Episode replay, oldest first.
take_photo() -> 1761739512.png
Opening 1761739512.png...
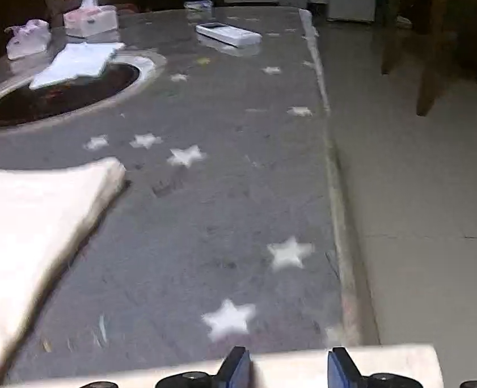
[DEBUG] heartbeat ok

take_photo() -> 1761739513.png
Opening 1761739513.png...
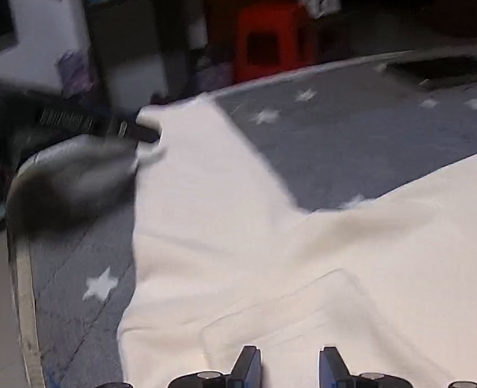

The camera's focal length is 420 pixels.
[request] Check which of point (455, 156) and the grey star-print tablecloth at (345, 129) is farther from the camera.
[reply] the grey star-print tablecloth at (345, 129)
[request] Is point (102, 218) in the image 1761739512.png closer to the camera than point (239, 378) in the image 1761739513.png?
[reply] no
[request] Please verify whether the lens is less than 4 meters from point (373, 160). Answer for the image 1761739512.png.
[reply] yes
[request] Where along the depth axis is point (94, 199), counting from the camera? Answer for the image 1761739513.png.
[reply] 0.308 meters
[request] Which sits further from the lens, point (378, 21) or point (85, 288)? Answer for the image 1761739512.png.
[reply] point (378, 21)
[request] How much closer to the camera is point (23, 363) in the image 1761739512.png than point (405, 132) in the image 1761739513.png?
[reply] 0.166 meters
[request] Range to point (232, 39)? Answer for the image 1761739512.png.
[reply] 0.628 meters
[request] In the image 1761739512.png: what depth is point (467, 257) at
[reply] 1.175 meters
